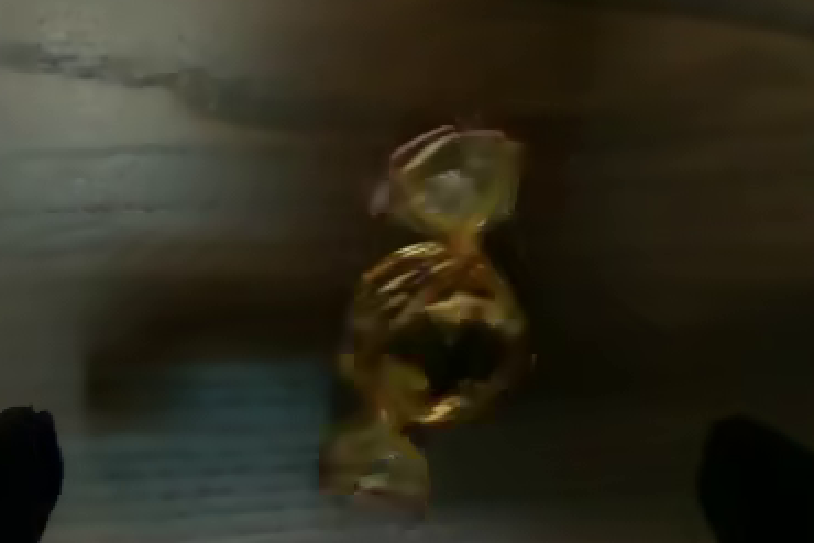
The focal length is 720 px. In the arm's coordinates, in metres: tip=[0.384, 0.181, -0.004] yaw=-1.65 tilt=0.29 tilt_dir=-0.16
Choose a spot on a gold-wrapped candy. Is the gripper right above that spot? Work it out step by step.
Gold-wrapped candy: pixel (436, 352)
Spot straight below the gripper: (387, 414)
Offset right in the picture ~ 0.006 m
Offset up in the picture ~ 0.010 m
Picture right, in the arm's axes = (cos(yaw), sin(yaw)) = (cos(-1.65), sin(-1.65)) = (-0.079, -0.997)
Picture up, in the arm's axes = (-sin(yaw), cos(yaw)) = (0.997, -0.079)
Move = offset right * picture right + offset up * picture up = 0.006 * (-0.079, -0.997) + 0.010 * (0.997, -0.079) = (0.009, -0.007) m
Goal = tip + move = (0.384, 0.181) + (0.009, -0.007) = (0.393, 0.174) m
Distance to move = sqrt(0.009**2 + (-0.007)**2) = 0.011 m
Lined up (within 0.02 m)? 0.011 < 0.02, so yes
